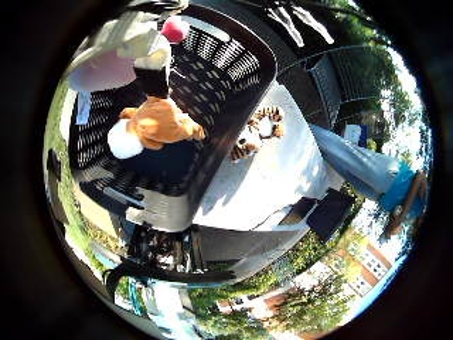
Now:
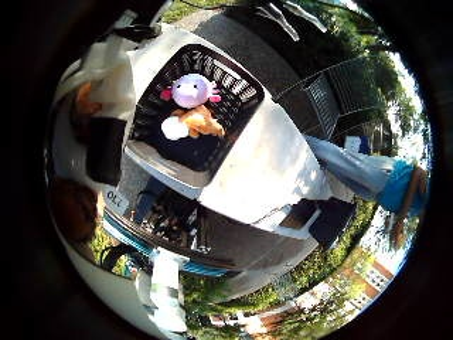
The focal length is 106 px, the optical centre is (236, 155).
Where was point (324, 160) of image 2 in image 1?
[326, 151]
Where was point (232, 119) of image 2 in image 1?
[216, 112]
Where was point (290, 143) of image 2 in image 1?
[296, 139]
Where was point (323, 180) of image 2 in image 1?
[324, 173]
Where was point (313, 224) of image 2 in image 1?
[311, 215]
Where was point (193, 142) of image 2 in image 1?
[159, 153]
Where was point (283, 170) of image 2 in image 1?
[287, 170]
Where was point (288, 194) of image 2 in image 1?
[290, 193]
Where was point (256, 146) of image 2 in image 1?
hidden
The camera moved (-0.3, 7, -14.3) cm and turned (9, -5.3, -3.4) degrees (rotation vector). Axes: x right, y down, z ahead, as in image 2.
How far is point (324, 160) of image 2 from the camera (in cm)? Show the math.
Match in image 1: (326, 151)
Lens distortion: too large to triangulate
Depth ≈ 65.7 cm
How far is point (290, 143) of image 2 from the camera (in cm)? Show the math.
Match in image 1: (296, 139)
Lens distortion: too large to triangulate
Depth ≈ 52.3 cm
